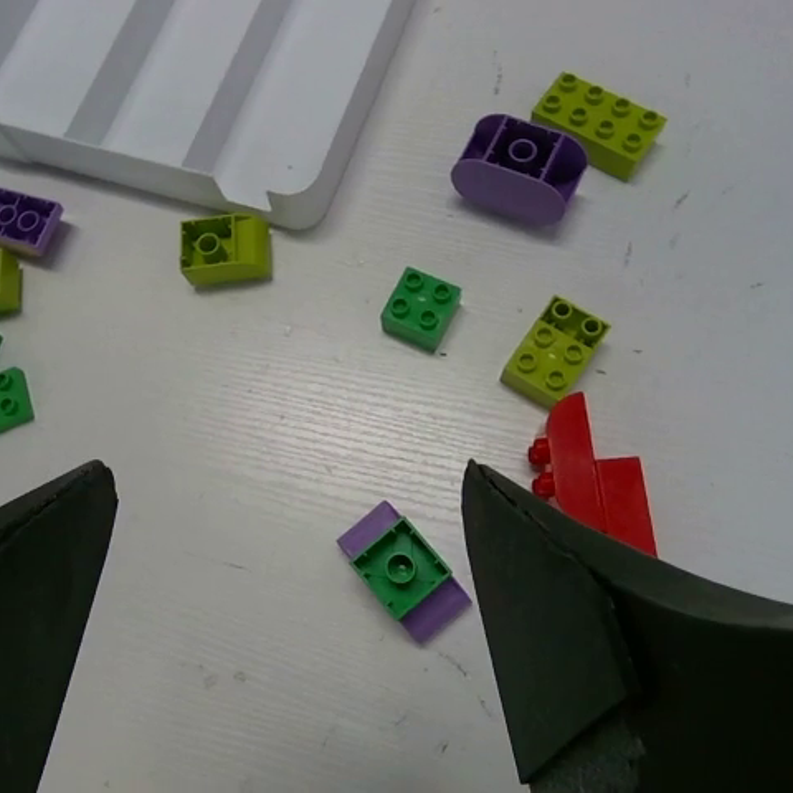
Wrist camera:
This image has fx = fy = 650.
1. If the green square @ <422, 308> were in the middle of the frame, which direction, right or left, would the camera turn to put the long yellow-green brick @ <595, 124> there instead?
right
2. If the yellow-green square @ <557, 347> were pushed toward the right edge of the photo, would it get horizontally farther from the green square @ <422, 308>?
yes
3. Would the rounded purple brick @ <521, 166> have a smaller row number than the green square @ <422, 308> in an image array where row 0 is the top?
yes
